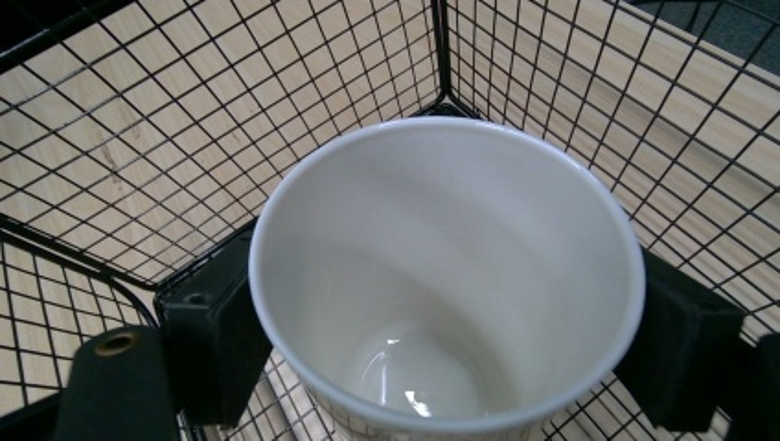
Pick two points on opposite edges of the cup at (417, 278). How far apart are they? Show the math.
True size ≈ 6.5 cm
Endpoints: (251, 278), (644, 278)
Size in the image = 644 - 251 = 393 px
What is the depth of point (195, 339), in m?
0.062
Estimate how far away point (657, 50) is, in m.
0.234
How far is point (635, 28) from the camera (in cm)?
24.4
